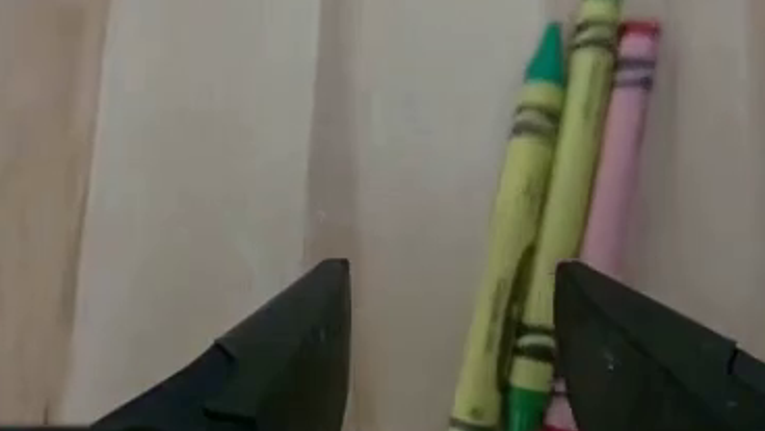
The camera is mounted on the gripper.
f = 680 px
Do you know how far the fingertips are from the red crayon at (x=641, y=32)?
About 6.4 centimetres.
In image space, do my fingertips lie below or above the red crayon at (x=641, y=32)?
Below.
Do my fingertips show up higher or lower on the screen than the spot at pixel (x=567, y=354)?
Higher.
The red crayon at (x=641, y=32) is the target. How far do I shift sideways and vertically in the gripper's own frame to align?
3.8 centimetres to the right, 3.6 centimetres up.
